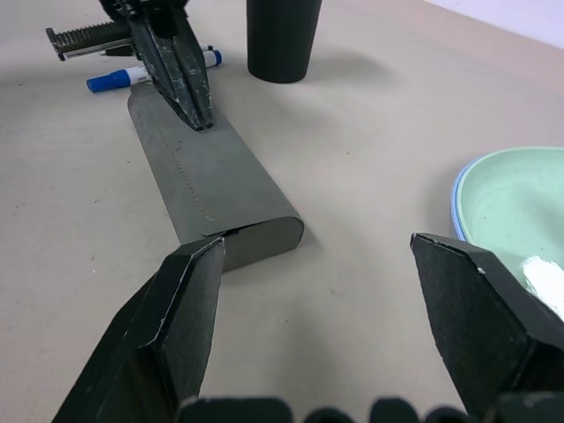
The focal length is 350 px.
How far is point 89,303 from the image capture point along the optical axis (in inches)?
5.78

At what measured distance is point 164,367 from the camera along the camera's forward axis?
0.06 metres

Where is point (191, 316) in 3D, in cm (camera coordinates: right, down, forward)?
(-1.8, 2.3, 7.4)

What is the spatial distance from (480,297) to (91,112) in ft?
0.87

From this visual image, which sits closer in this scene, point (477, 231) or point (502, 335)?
point (502, 335)

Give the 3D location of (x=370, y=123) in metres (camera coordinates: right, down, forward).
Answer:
(0.074, -0.070, 0.277)

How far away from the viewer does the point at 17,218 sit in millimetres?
174

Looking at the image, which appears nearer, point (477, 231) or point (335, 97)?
point (477, 231)

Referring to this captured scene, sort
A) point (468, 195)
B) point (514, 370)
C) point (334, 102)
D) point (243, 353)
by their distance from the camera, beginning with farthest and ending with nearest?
1. point (334, 102)
2. point (468, 195)
3. point (243, 353)
4. point (514, 370)

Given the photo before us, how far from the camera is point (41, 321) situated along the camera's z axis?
0.456 ft

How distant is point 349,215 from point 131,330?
156mm

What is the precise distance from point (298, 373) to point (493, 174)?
0.16 m

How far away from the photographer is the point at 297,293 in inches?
6.38

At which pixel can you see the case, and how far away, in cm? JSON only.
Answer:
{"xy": [211, 190], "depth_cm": 16.3}

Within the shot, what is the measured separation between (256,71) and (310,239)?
19.1cm

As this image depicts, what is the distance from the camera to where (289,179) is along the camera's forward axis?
0.22 metres

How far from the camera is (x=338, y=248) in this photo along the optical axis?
183 mm

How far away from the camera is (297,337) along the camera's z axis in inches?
5.74
